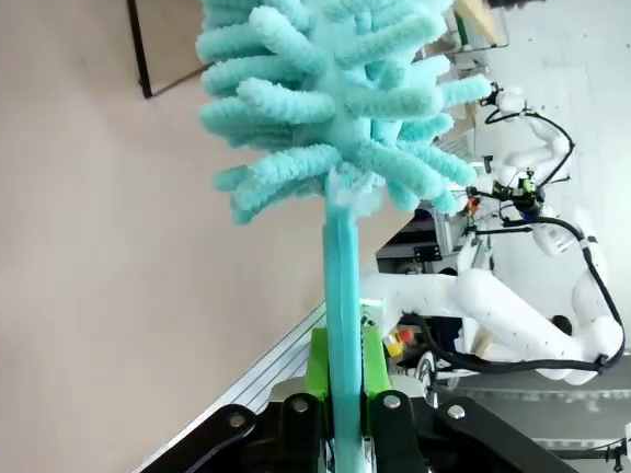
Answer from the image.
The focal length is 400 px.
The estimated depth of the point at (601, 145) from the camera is 107.2 inches.
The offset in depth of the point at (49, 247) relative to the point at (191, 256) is -5.8 inches.
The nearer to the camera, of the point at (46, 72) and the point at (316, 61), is the point at (316, 61).
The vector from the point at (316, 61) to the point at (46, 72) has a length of 13.9 inches.
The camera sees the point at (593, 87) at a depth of 102.4 inches.
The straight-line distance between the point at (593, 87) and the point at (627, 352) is 104.5 inches.
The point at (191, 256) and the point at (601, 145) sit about 139.4 inches from each other.
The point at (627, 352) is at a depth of 121.7 inches.
